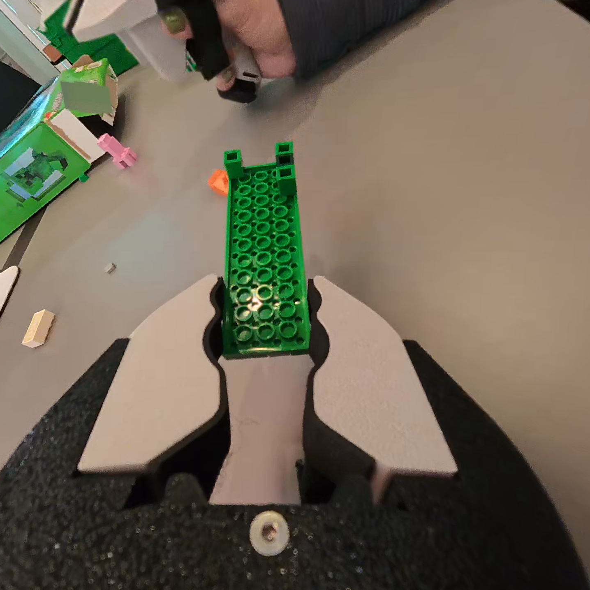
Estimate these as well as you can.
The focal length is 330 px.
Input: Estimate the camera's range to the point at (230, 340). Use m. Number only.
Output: 0.117
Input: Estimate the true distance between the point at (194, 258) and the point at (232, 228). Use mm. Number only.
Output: 109
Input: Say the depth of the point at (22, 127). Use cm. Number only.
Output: 42.7
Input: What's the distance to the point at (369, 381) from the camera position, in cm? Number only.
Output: 8.2
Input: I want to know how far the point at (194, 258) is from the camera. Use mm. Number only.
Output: 243
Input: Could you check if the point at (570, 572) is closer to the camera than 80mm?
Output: yes
